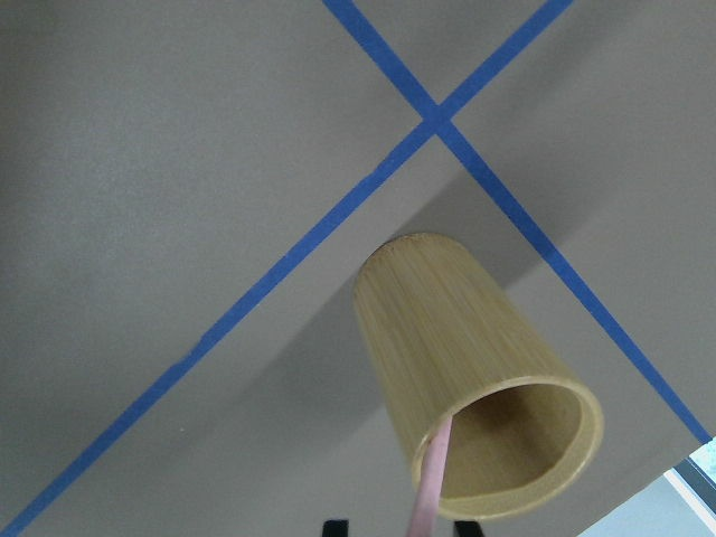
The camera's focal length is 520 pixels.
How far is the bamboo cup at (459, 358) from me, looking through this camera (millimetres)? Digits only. 201
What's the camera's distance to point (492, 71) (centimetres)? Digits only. 26.0
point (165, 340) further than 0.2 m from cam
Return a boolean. True
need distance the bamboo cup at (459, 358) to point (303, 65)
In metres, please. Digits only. 0.150
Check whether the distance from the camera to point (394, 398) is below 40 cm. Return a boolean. True
